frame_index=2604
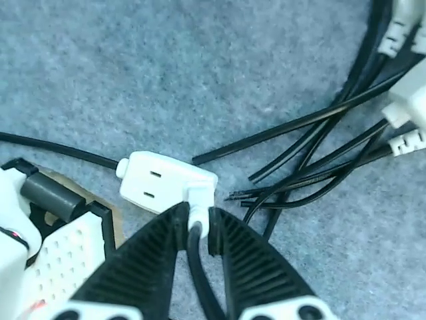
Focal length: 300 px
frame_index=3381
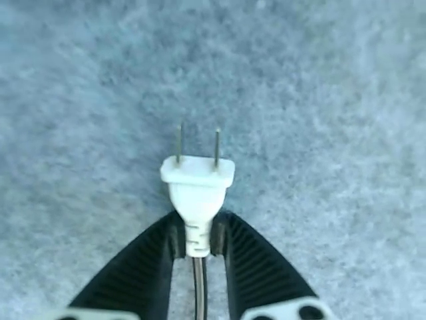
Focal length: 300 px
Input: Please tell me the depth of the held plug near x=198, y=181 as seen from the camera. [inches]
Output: 3.7 inches.
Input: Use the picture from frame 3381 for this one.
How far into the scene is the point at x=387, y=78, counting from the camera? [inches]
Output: 3.6 inches.
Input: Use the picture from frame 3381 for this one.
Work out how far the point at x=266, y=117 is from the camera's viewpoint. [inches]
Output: 3.9 inches.
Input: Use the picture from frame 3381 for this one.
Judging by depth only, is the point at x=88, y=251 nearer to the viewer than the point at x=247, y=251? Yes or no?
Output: No.
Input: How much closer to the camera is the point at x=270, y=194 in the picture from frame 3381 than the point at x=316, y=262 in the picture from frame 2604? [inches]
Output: 2.8 inches.
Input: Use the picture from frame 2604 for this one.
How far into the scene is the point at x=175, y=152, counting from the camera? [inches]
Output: 6.9 inches.
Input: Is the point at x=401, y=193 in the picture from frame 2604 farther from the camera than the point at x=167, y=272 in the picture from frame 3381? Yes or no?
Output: Yes.
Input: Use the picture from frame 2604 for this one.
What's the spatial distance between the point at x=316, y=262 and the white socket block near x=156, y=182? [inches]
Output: 4.2 inches.
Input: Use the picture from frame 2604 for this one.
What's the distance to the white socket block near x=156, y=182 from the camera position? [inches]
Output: 6.4 inches.
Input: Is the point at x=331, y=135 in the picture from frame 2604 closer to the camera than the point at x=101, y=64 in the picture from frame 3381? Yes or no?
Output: No.
